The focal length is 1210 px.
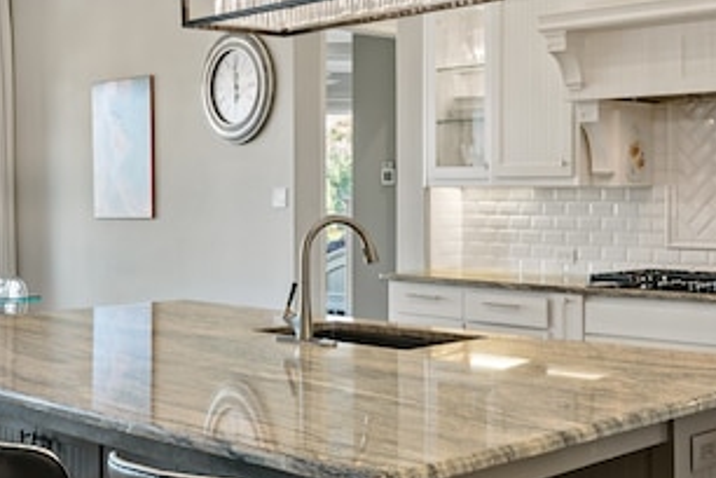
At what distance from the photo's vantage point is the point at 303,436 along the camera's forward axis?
7.29 ft

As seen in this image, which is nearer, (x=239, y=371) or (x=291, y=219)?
(x=239, y=371)

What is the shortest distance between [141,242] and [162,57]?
125cm

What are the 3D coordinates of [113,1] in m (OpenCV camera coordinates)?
(-1.69, -1.64, 8.35)

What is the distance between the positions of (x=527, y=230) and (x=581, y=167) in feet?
2.40

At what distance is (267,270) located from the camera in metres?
7.21

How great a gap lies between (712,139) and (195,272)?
3.63 m

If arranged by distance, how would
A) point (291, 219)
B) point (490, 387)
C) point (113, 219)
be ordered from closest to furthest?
point (490, 387) < point (291, 219) < point (113, 219)

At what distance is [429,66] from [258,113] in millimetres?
1465

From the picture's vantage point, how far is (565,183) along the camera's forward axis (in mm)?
5548

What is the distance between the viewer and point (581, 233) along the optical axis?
591 centimetres

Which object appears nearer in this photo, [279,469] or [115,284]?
[279,469]

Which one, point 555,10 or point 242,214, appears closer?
point 555,10

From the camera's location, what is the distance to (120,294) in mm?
8381

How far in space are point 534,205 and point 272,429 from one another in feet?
13.1

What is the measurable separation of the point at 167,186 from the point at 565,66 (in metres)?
3.46

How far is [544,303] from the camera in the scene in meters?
5.28

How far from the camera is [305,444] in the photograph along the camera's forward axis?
7.11 ft

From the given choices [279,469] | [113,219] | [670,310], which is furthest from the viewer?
[113,219]

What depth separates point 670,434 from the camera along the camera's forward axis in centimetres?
255

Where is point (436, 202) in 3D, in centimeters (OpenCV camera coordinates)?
(42, -19, 638)

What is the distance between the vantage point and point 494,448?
6.89 ft

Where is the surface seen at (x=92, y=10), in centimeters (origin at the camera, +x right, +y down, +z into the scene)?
(-187, -161, 853)
